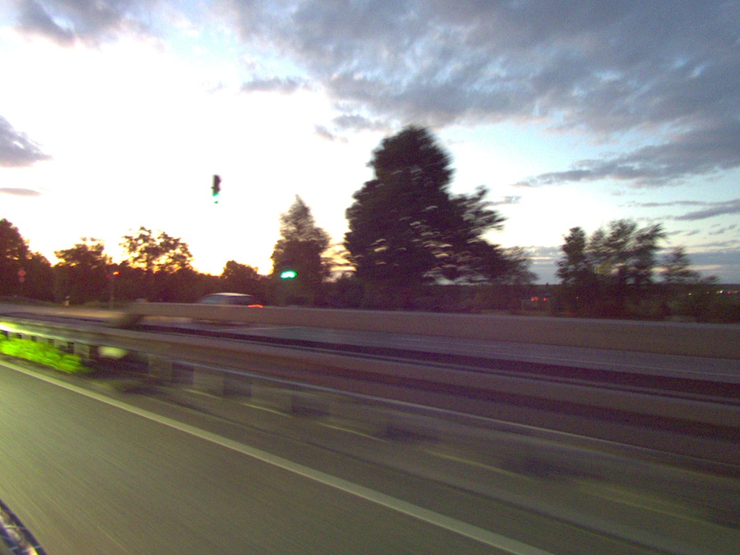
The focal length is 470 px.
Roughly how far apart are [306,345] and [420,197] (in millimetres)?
15895

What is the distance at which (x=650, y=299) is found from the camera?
202 feet

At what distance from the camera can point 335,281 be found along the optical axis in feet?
103

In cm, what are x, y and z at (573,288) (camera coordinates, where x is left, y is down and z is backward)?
(-2980, 150, -6892)

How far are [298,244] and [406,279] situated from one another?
8.50 meters

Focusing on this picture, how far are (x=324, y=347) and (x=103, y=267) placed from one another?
143 ft

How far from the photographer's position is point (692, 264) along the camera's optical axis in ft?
209

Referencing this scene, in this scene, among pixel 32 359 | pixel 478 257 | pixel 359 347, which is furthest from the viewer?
pixel 478 257

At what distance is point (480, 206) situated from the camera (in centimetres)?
2823

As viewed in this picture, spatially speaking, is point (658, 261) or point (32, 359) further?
point (658, 261)

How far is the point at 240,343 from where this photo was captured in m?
12.9

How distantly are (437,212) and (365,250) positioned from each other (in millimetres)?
4821

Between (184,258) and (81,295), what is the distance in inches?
912

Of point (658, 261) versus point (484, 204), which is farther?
point (658, 261)

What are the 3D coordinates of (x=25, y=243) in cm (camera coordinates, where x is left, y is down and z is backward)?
(5311, -507, -7117)

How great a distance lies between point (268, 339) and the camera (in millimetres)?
14515

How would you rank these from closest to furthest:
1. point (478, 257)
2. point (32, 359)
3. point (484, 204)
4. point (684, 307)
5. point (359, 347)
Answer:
point (32, 359) → point (359, 347) → point (478, 257) → point (484, 204) → point (684, 307)

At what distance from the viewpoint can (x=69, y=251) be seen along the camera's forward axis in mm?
47059

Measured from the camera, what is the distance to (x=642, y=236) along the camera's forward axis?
64.3 metres

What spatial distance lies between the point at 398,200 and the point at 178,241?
176ft

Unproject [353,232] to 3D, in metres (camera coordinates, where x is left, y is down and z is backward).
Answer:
(0.97, -2.52, -26.68)

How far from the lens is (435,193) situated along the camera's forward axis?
91.0 ft
